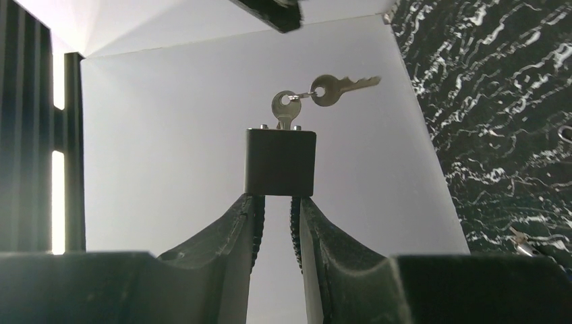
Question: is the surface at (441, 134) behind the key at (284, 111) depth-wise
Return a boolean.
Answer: True

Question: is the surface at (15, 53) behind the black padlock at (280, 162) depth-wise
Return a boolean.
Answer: True

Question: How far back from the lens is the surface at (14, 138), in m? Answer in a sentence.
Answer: From the lens, the surface at (14, 138) is about 1.844 meters away.

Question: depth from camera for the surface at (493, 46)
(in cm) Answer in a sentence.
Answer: The z-distance from the camera to the surface at (493, 46) is 54.6 centimeters.

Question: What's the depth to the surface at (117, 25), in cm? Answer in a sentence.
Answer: The surface at (117, 25) is at a depth of 78.4 centimeters.

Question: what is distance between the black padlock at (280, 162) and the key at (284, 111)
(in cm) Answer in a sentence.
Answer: The key at (284, 111) lies at a distance from the black padlock at (280, 162) of about 2.5 centimeters.

